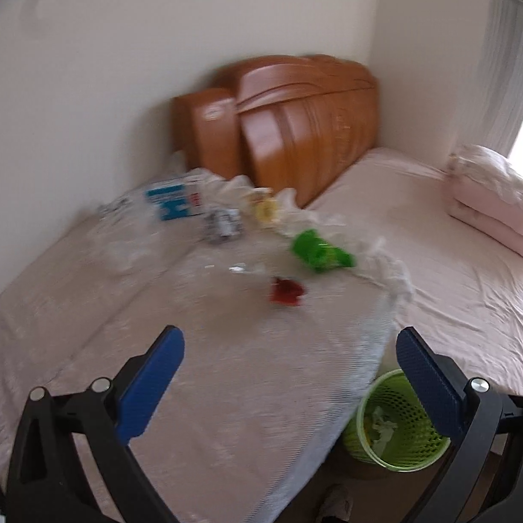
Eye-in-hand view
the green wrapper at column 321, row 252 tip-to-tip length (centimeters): 8
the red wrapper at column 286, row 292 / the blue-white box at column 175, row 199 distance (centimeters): 27
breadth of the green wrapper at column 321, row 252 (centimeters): 5
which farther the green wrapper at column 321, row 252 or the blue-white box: blue-white box
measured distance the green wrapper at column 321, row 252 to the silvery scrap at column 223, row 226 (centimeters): 15
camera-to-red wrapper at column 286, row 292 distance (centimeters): 34
